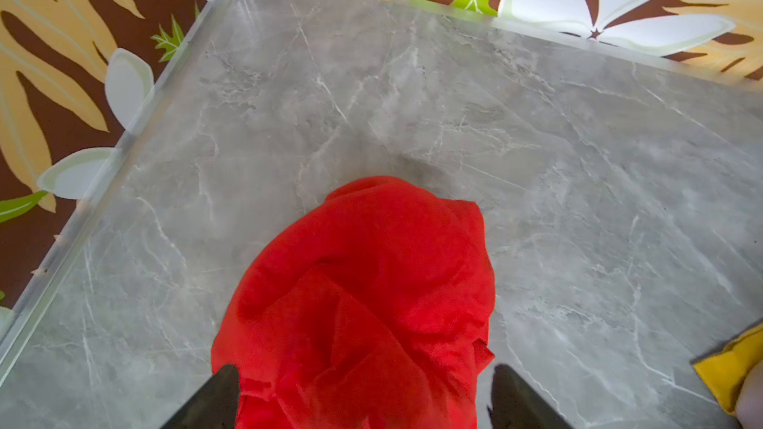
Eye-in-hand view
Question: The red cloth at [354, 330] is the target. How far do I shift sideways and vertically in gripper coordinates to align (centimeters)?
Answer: Left by 0.3 cm, down by 2.8 cm

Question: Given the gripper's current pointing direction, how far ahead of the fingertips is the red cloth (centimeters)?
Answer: 4.8 cm

